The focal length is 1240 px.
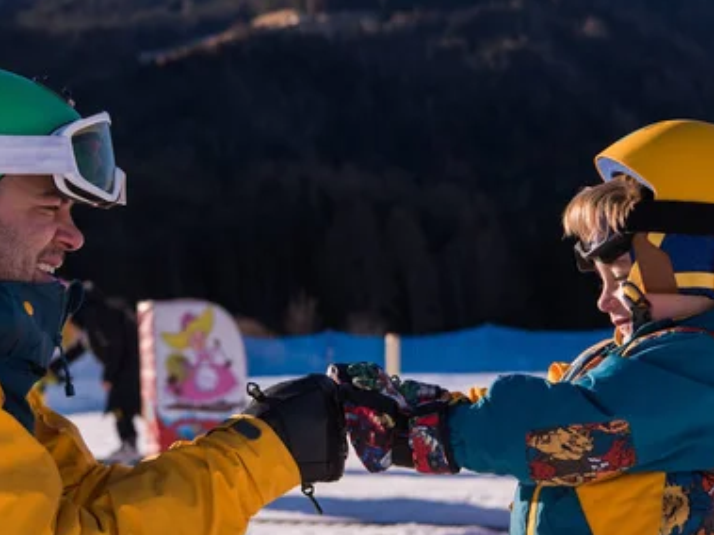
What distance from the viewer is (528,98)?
45371 millimetres

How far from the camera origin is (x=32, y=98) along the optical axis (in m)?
2.05

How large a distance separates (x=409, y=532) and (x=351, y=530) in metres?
0.40

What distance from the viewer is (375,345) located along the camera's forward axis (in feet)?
53.7

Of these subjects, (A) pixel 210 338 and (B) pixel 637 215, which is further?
(A) pixel 210 338

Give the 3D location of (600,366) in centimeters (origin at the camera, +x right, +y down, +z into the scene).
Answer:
(46, 19, 238)

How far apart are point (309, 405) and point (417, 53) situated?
4768 centimetres

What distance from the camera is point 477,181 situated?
40435 millimetres

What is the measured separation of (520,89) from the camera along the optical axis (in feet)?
151

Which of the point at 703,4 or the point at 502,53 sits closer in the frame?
the point at 502,53

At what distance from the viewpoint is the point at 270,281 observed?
3522 cm

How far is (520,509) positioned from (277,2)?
56385 mm

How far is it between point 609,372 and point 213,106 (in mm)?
41603

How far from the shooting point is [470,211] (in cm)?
3767

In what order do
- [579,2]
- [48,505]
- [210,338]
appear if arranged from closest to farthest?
1. [48,505]
2. [210,338]
3. [579,2]

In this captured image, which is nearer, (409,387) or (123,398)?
(409,387)

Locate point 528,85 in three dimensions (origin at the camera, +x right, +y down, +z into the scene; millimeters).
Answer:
(6369, -6758, 46232)

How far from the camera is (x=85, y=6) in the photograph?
187 ft

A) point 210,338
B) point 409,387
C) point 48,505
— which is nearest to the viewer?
point 48,505

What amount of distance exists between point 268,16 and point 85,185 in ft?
181

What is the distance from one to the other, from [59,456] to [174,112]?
41.0 m

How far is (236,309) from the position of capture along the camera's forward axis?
33.7 meters

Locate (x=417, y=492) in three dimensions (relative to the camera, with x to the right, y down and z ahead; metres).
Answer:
(0.43, 1.62, 9.01)
